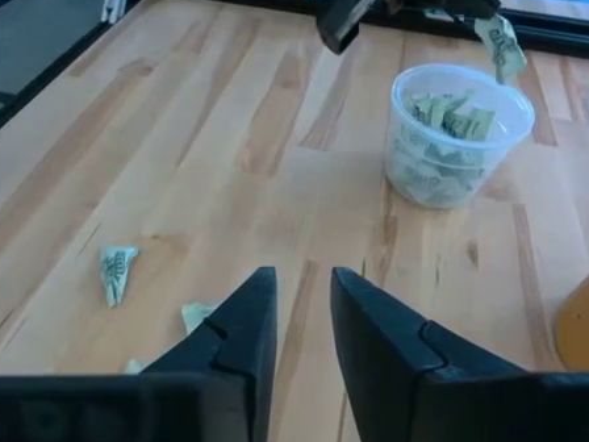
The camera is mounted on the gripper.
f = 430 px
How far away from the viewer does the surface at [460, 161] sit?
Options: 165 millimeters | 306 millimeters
306 millimeters
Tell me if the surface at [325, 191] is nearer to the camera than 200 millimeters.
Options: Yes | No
No
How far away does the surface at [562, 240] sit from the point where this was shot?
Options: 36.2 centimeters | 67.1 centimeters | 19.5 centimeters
36.2 centimeters
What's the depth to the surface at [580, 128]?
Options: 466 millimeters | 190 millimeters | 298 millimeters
466 millimeters
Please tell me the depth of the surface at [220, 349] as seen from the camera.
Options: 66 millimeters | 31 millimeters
66 millimeters
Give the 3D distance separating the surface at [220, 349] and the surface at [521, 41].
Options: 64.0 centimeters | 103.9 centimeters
64.0 centimeters
